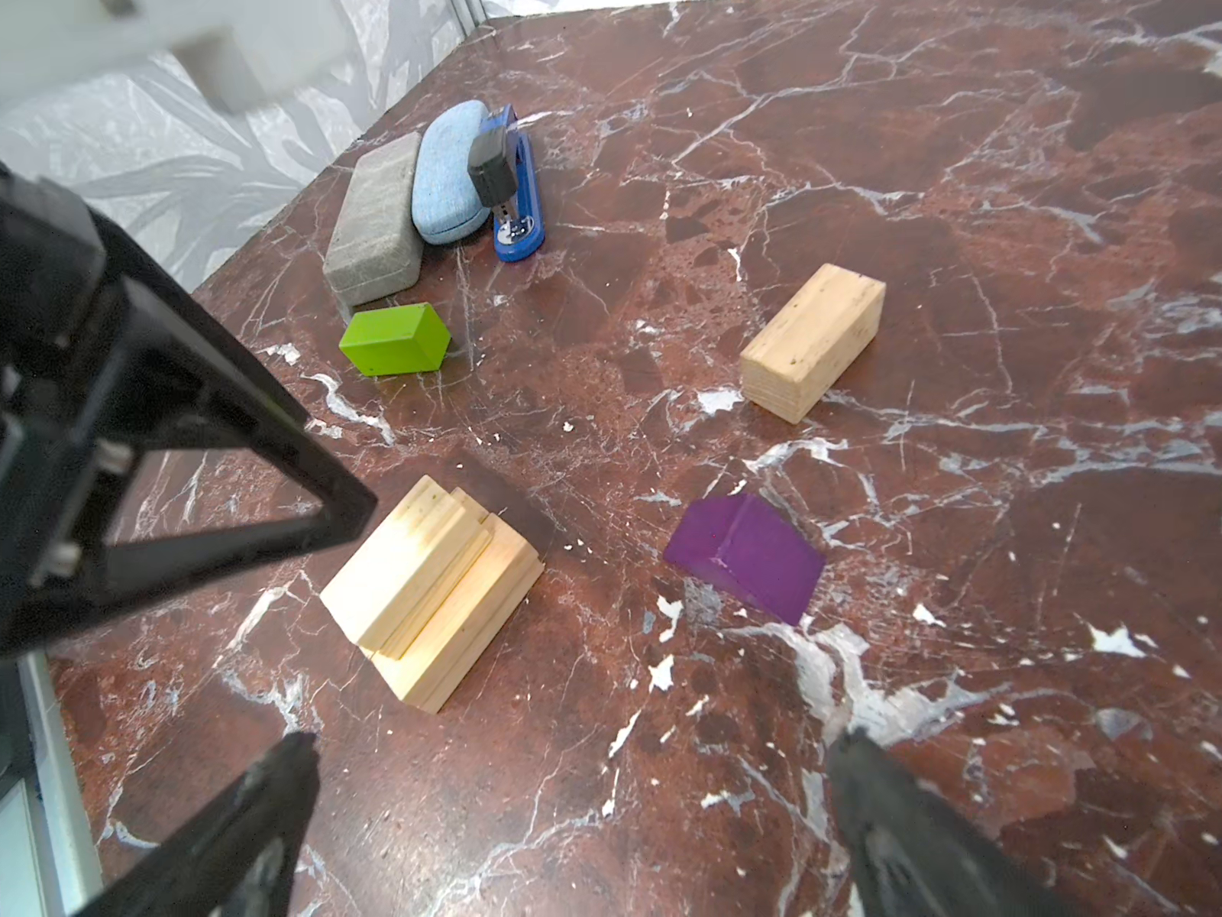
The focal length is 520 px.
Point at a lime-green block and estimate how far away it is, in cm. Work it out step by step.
Location: (396, 338)
Endpoints: (339, 345), (449, 334)
Size in the image = √((449 − 339)² + (345 − 334)²) = 111 px
True size ≈ 7.1 cm
Distance = focal length × true size ÷ size in the image = 520 × 7.1 ÷ 111 = 33.3 cm
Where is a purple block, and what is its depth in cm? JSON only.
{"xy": [732, 542], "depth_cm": 18.8}
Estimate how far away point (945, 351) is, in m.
0.229
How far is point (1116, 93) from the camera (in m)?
0.267
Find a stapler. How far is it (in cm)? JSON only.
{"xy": [503, 166], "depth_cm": 33.3}
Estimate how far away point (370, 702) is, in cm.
23.7
